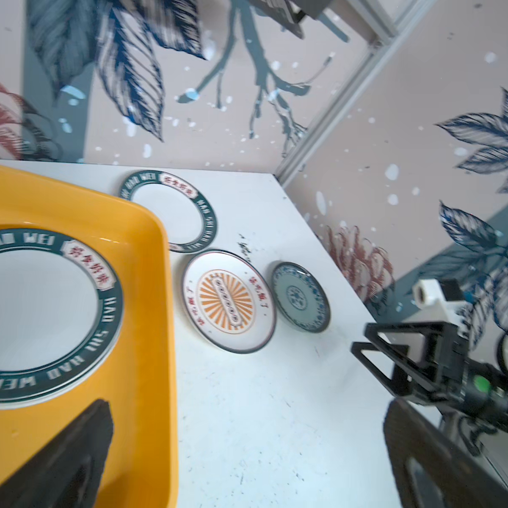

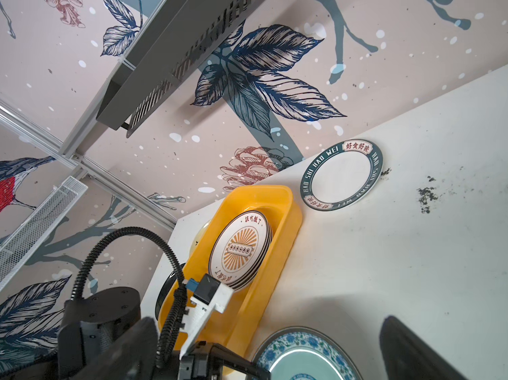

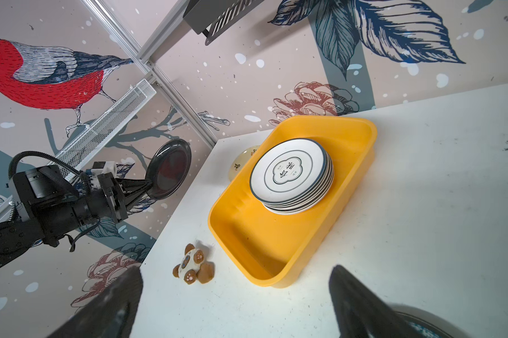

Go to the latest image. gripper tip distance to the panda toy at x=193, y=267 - 0.403 metres
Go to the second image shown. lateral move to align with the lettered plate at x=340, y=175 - right: 0.159 metres
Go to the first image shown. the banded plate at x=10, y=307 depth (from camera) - 0.291 metres
